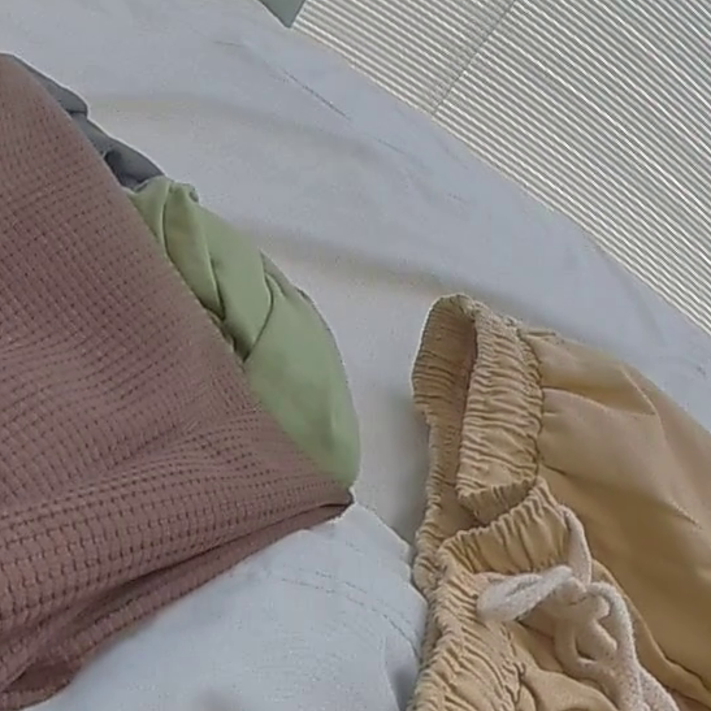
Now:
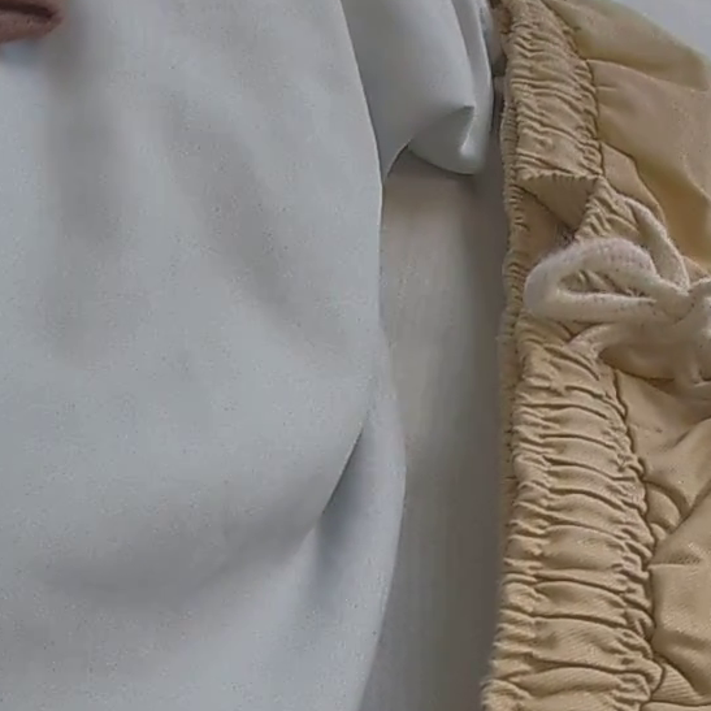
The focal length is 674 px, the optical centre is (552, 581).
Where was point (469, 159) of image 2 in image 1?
out of view
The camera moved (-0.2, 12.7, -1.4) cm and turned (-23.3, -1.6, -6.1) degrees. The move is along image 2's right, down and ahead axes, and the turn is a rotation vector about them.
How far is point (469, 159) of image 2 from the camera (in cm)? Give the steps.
Match in image 1: out of view, so can't triangulate
Estimated depth ≈ 17.0 cm
